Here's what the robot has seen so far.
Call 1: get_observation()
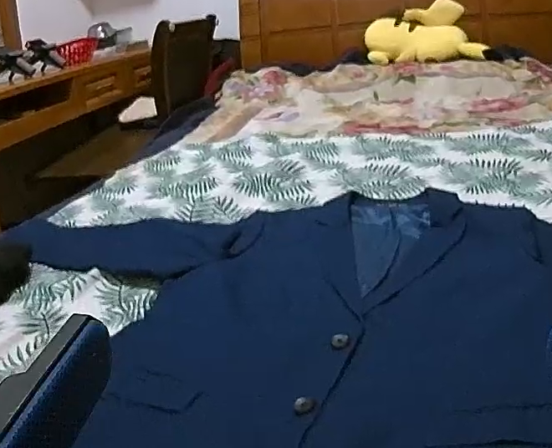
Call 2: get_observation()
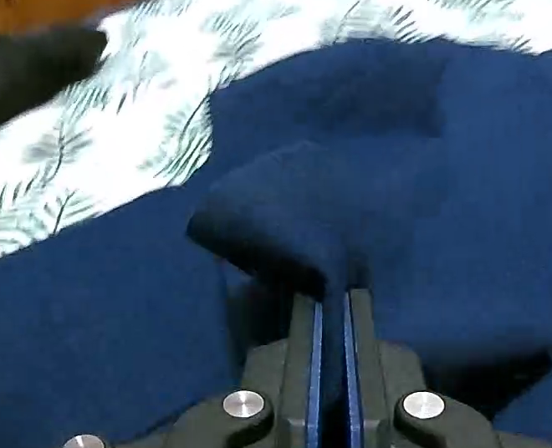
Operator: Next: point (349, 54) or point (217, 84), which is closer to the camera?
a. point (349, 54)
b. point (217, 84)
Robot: a. point (349, 54)
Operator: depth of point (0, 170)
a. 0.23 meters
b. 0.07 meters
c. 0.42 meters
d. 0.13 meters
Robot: c. 0.42 meters
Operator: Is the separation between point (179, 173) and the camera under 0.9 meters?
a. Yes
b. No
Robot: a. Yes
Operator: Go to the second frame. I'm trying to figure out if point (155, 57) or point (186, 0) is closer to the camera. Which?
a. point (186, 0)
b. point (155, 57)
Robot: b. point (155, 57)
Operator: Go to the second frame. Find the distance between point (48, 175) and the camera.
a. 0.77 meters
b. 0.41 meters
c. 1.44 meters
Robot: b. 0.41 meters
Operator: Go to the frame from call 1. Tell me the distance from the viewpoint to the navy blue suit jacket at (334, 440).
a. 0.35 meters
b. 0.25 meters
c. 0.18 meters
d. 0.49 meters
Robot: a. 0.35 meters
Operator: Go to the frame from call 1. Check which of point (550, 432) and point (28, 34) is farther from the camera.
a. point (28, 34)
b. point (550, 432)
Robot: a. point (28, 34)
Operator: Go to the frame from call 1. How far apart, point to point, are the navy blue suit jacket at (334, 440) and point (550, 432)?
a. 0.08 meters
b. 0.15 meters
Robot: b. 0.15 meters
